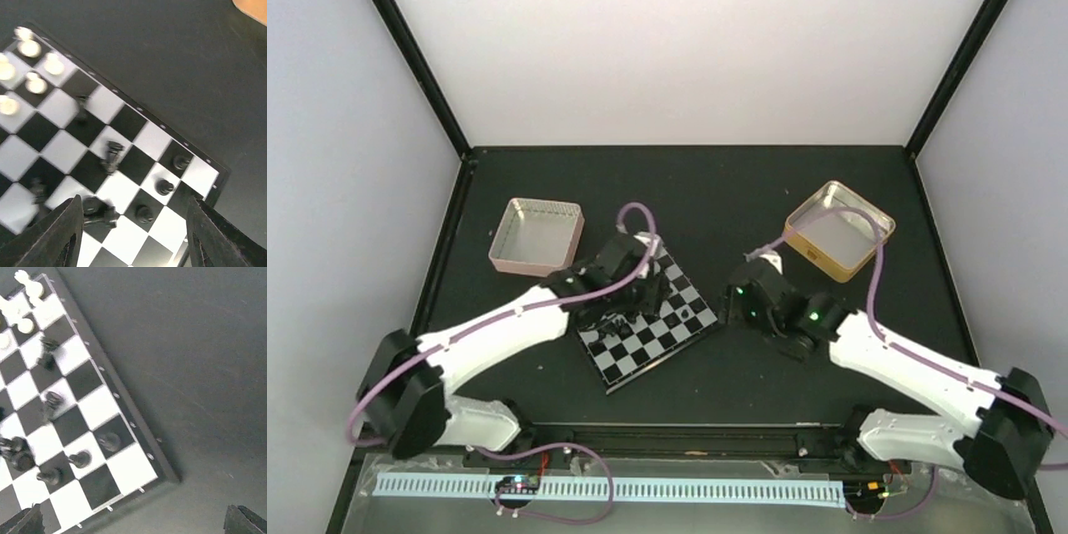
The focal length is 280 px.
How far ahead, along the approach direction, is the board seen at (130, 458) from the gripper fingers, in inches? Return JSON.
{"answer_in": 4.9}
